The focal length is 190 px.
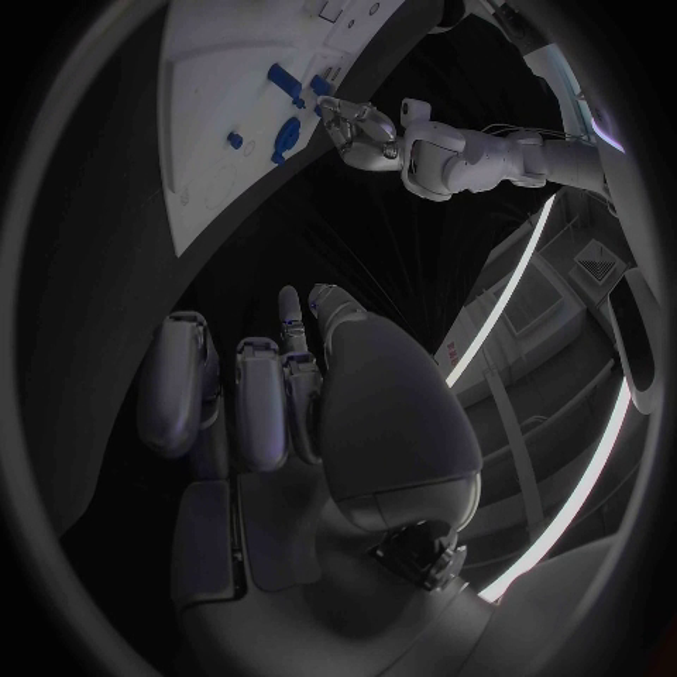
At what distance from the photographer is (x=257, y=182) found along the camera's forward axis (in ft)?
1.00

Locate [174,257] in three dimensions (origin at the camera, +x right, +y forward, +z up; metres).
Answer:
(-0.224, 0.204, 0.091)

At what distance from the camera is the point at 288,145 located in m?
0.27

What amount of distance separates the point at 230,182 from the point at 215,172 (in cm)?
5.4

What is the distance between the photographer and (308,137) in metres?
0.35

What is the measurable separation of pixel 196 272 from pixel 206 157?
0.743 ft

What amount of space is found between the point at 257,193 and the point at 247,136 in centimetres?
18.2

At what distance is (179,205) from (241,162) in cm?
11.0

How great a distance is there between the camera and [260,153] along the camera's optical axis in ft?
0.77

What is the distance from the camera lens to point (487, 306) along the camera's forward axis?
6.139ft

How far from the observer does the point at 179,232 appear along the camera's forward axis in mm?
178

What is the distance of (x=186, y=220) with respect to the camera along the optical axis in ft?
0.59

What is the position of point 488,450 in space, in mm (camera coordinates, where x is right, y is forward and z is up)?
(1905, 1717, -1110)

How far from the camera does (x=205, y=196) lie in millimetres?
186

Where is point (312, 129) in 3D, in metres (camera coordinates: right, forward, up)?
(-0.048, 0.334, 0.382)

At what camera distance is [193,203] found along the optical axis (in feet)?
0.57
